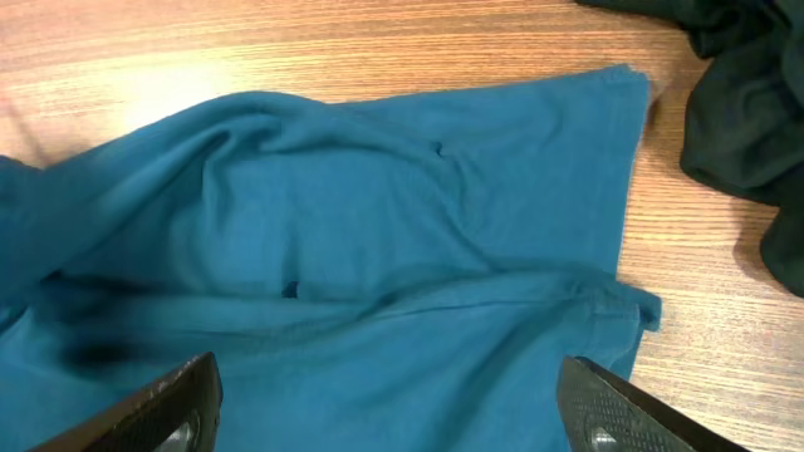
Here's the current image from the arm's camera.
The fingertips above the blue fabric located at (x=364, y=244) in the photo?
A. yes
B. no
B. no

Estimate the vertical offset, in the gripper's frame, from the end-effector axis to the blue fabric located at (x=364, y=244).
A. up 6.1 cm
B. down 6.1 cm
B. down 6.1 cm

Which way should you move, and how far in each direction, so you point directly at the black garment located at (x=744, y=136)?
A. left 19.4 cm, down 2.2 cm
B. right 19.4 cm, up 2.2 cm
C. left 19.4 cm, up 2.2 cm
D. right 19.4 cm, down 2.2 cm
B. right 19.4 cm, up 2.2 cm

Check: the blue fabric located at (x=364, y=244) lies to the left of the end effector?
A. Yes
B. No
A. Yes

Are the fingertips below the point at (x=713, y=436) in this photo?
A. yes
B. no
B. no

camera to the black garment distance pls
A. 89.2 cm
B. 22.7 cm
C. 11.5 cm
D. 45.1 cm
B. 22.7 cm

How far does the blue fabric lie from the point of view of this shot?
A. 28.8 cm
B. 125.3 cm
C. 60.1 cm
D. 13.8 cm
A. 28.8 cm

